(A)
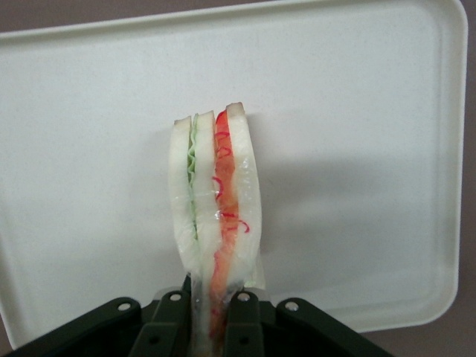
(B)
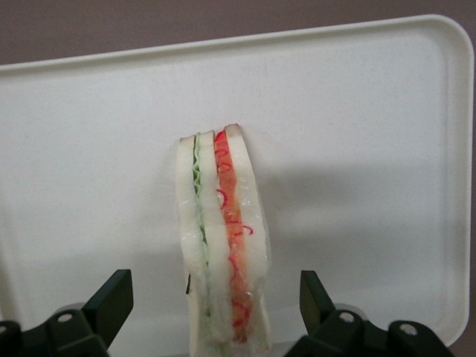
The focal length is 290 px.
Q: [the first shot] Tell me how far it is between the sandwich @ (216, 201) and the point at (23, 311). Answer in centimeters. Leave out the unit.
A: 22.1
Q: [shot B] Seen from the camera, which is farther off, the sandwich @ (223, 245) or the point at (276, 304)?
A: point at (276, 304)
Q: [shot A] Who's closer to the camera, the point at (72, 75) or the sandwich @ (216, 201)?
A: sandwich @ (216, 201)
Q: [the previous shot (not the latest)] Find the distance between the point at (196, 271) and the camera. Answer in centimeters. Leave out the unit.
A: 13.7
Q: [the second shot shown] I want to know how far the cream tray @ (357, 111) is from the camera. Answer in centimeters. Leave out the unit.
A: 21.8
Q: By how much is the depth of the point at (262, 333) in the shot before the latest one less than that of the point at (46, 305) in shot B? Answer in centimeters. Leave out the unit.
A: 14.8
